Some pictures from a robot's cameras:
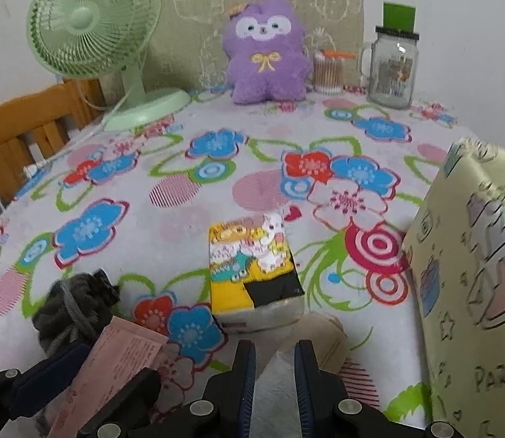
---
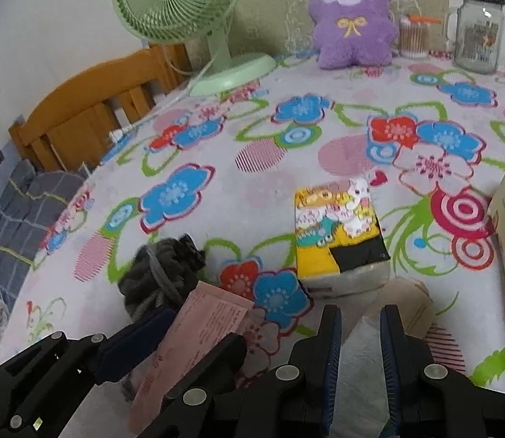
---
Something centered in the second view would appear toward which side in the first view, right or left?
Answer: Left.
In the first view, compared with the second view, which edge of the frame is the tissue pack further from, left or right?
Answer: Right.
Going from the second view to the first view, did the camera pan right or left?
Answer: Right.
